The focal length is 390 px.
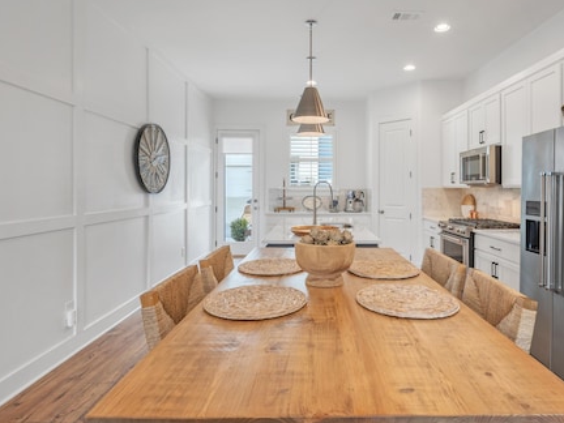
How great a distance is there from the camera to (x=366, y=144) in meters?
6.41

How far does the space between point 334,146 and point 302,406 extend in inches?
234

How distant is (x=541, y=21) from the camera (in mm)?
3127

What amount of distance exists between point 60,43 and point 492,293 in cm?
309

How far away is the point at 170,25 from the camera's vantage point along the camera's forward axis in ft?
11.7

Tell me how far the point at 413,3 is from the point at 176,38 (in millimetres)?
2302

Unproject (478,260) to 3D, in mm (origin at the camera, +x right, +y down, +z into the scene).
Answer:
(1838, 455, 3441)

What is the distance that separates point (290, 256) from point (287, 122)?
441cm

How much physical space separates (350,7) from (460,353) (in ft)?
9.42

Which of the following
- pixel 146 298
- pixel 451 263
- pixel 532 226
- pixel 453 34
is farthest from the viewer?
pixel 453 34

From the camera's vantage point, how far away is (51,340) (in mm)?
2831

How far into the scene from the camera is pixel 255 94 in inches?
242

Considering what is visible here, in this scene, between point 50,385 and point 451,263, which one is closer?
point 451,263

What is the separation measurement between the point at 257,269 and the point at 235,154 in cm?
486

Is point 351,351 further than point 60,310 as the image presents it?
No

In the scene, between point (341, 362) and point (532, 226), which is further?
point (532, 226)

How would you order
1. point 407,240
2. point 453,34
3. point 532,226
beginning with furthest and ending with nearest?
point 407,240, point 453,34, point 532,226

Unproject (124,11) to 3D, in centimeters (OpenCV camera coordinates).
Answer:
(-129, -167, 327)

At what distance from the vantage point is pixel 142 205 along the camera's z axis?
4.15m

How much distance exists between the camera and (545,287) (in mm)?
2249

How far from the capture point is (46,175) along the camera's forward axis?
2.70 m

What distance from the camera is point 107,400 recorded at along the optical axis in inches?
33.2

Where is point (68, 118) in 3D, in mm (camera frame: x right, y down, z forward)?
(-1517, -680, 2918)
